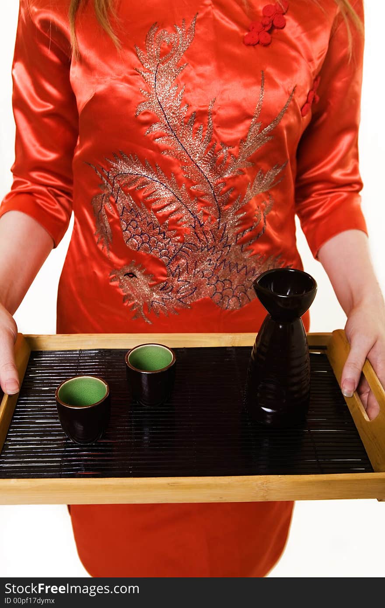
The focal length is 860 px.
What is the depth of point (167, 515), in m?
0.995
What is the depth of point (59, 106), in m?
0.960
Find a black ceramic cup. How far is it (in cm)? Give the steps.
Location: (83, 407)
Opposite edges: (82, 375), (85, 443)
Span in pixels = √((85 - 82)² + (443 - 375)²) = 68 px
Real span ≈ 6.0 cm
Distance = focal length · real span / span in pixels = 860 · 6.0 / 68 = 75.9 cm
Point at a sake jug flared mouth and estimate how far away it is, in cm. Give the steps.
Location: (285, 283)
Opposite edges: (253, 281), (316, 284)
Span in pixels = √((316 - 253)² + (284 - 281)²) = 63 px
Real span ≈ 5.8 cm
Distance = focal length · real span / span in pixels = 860 · 5.8 / 63 = 79.2 cm
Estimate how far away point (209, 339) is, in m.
0.894
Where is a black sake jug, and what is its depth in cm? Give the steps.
Location: (280, 349)
Opposite edges: (275, 425), (286, 268)
Span in pixels = √((286 - 275)² + (425 - 268)²) = 157 px
Real span ≈ 14.4 cm
Distance = focal length · real span / span in pixels = 860 · 14.4 / 157 = 78.9 cm
